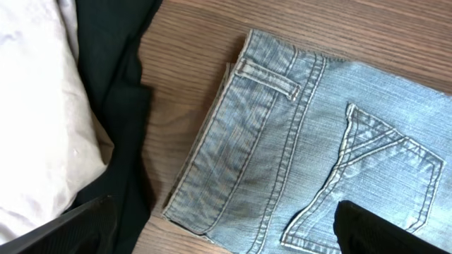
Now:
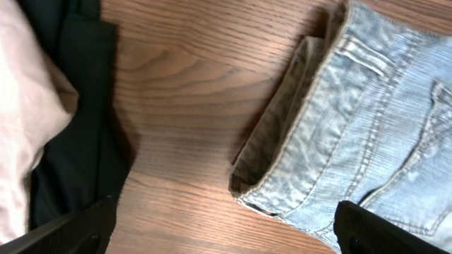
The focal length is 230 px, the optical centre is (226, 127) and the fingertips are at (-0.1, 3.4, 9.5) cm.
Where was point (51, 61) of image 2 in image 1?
[96, 118]
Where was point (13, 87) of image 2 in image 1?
[65, 142]
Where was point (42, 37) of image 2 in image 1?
[92, 100]
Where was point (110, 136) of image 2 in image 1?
[137, 183]
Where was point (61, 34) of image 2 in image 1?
[107, 96]
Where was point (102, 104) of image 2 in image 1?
[133, 155]
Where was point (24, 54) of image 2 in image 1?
[79, 116]
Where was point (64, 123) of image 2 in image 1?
[100, 171]
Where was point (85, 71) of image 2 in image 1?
[122, 126]
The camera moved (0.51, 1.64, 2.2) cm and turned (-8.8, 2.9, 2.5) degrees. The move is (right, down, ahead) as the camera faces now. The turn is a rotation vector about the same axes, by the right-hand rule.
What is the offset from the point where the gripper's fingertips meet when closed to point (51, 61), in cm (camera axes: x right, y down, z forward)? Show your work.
Same point in image 1: (96, 118)
Lens distortion: small
Without the rotation = (96, 118) rotated by (8.8, -2.9, -2.5) degrees = (77, 88)
Parallax in y = 88 - 61 = 27 px
Pixels from centre = 88 - 127 = -39 px
Depth = (focal length × move down - pixels from centre × move ahead) / parallax = (230 × 1.64 - (-39) × 2.2) / 27 = (377.2 - (-85.8)) / 27 = 463 / 27 = 17.1 cm
Right of the camera ≈ -13.3 cm
Down from the camera ≈ -5.0 cm
From the fingertips = (right, down, depth) - fingertips = (-13.3, -5.0, 17.1) - (-0.1, 3.4, 9.5) = (-13.2, -8.4, 7.6) cm
Between the fingers? no
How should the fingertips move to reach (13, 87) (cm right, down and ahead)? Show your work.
Same point in image 1: (65, 142)
Lens distortion: small
Without the rotation = (65, 142) rotated by (8.8, -2.9, -2.5) degrees = (47, 114)
Parallax in x = 47 - 13 = 34 px
Pixels from centre = 47 - 226 = -179 px
Depth = (focal length × move right - pixels from centre × move ahead) / parallax = (230 × 0.51 - (-179) × 2.2) / 34 = (117.3 - (-393.8)) / 34 = 511.1 / 34 = 15.0 cm
Right of the camera ≈ -14.1 cm
Down from the camera ≈ -2.7 cm
From the fingertips = (right, down, depth) - fingertips = (-14.1, -2.7, 15.0) - (-0.1, 3.4, 9.5) = (-14.0, -6.1, 5.5) cm
Between the fingers? no
